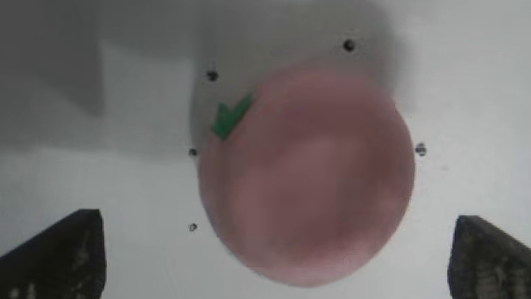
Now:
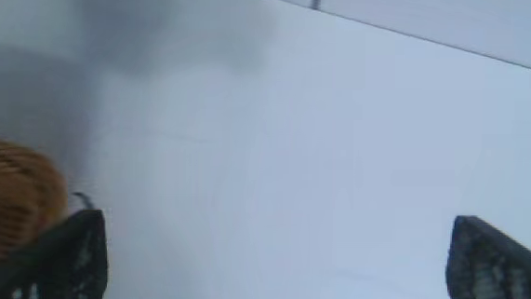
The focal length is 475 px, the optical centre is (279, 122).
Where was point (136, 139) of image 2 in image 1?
out of view
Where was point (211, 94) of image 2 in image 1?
out of view
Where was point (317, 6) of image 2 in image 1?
out of view
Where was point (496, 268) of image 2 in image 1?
on the gripper
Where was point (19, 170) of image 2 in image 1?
out of view
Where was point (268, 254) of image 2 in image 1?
out of view
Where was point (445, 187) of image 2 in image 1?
out of view
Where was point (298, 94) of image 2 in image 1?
out of view
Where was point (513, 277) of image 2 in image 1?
on the gripper
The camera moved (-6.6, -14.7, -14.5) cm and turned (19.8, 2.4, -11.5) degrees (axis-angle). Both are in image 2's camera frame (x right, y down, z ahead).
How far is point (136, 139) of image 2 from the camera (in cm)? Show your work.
Match in image 1: out of view, so can't triangulate
Estimated depth ≈ 33.4 cm
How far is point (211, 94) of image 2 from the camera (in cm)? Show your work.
Match in image 1: out of view, so can't triangulate
Estimated depth ≈ 33.9 cm
